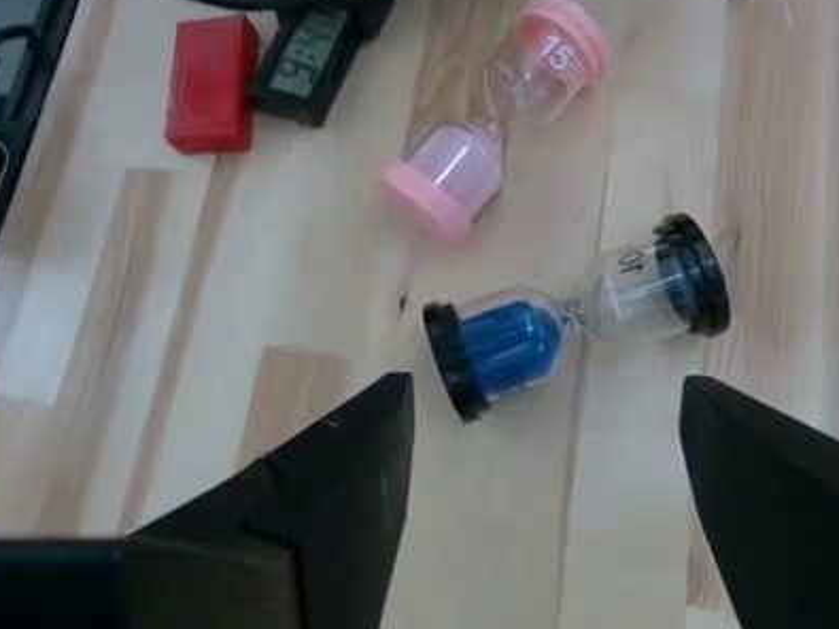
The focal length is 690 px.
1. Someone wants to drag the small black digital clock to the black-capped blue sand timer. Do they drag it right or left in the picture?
right
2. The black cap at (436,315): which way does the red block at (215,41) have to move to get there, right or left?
right
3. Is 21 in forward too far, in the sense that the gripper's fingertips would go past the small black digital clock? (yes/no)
yes
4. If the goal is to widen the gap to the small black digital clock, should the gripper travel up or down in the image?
down
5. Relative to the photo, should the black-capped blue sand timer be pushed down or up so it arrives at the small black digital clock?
up
